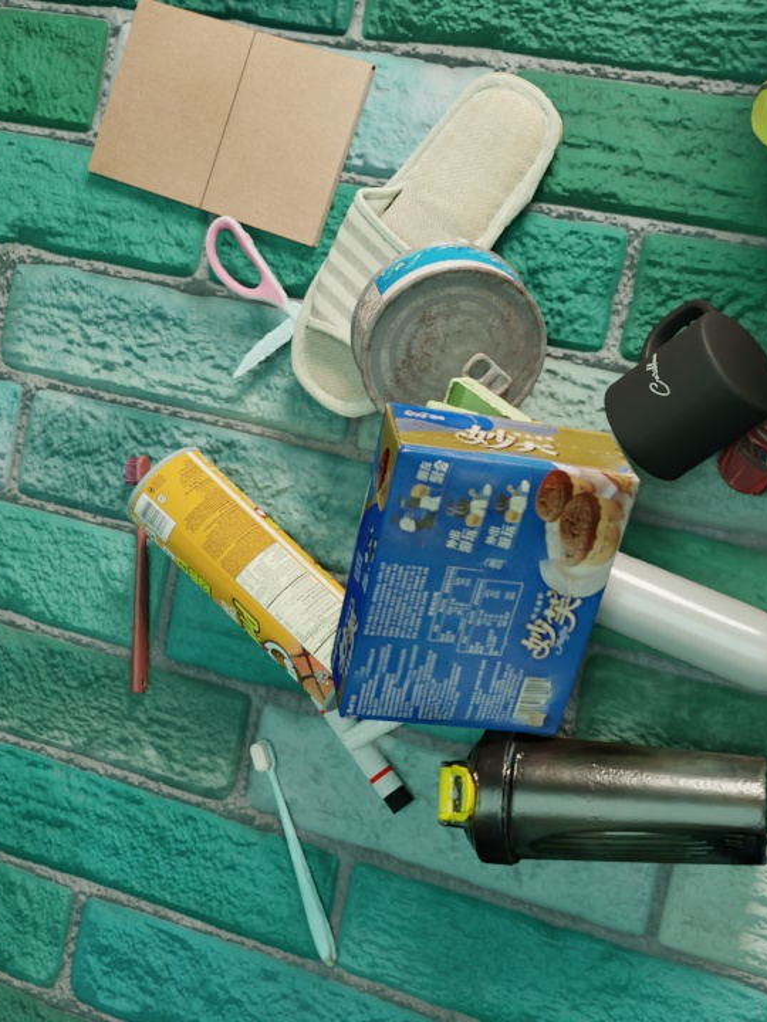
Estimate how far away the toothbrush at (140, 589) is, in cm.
104.2
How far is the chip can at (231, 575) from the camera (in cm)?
97.5
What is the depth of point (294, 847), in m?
1.00
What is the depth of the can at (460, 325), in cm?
90.0
